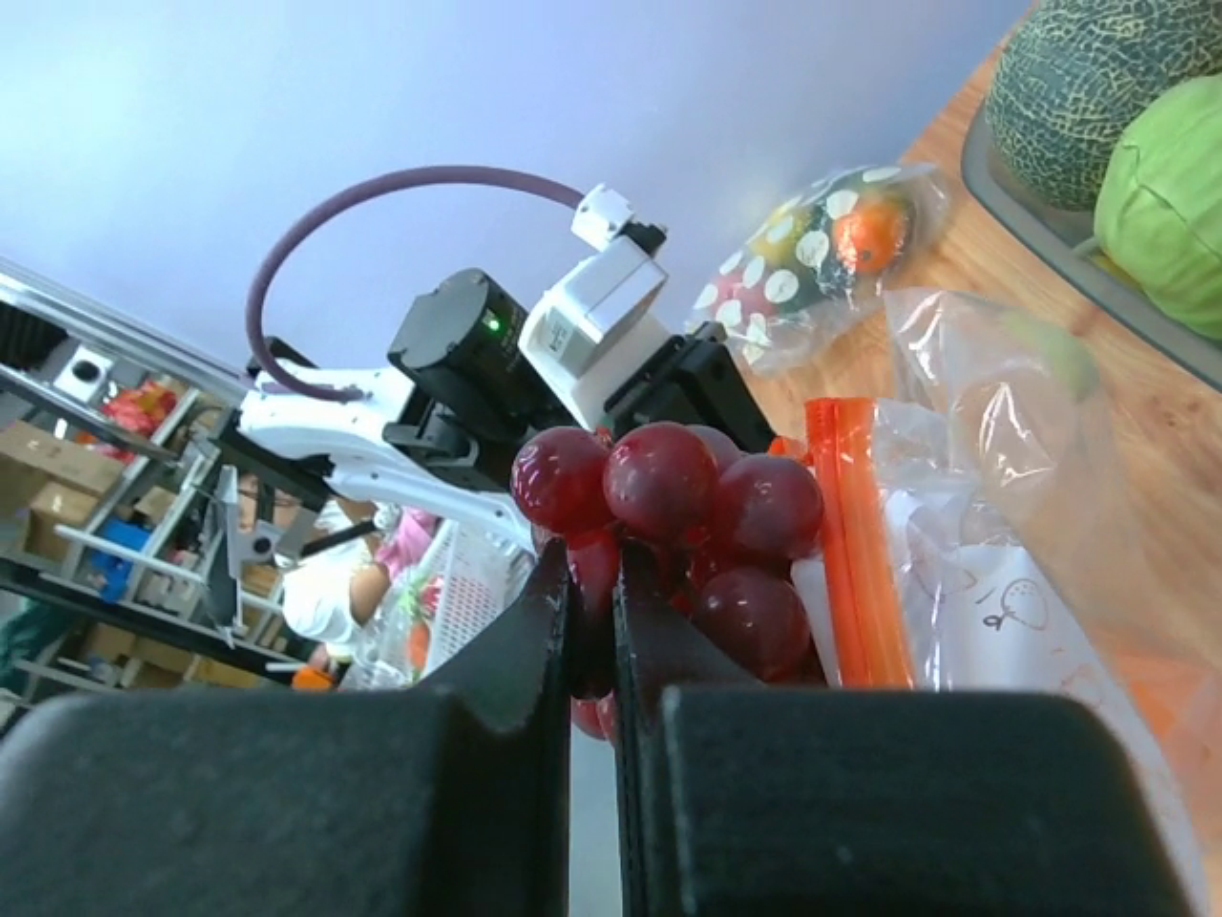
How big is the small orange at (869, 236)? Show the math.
Physical span ≈ 5.5 cm
Edge pixels: (869, 201), (869, 274)
Apparent span = 274 − 201 = 73 px
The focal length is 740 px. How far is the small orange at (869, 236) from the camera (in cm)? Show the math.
Depth = focal length × physical span ÷ apparent span = 740 × 5.5 ÷ 73 = 55.8 cm
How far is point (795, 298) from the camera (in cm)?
60.3
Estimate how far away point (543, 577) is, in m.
0.117
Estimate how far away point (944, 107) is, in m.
0.650
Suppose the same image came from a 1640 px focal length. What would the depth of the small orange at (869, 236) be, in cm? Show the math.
Depth = focal length × physical span ÷ apparent span = 1640 × 5.5 ÷ 73 = 123.6 cm
